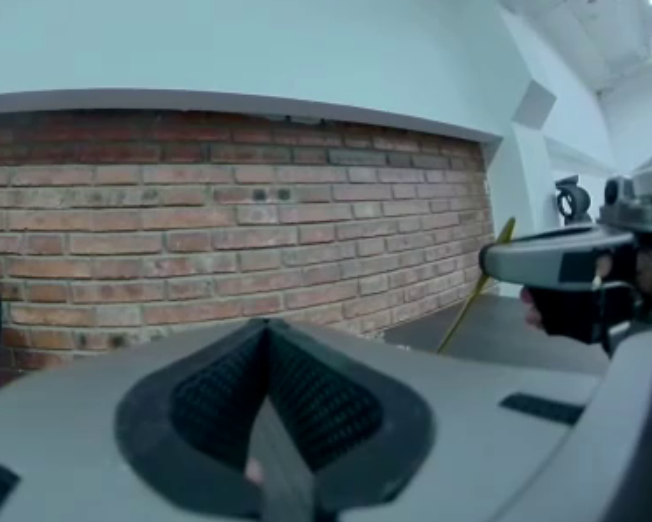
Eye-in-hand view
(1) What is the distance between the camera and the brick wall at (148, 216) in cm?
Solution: 53.7
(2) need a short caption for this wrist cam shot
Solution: Gripper view facing a brick wall
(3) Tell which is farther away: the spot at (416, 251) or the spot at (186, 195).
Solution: spot at (416, 251)
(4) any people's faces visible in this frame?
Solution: No, there are no faces in view.
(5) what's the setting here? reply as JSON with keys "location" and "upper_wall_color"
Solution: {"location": "indoors", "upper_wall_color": "white"}
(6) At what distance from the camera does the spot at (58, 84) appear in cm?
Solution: 29.3
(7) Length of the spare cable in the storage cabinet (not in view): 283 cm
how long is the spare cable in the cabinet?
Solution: 283 cm
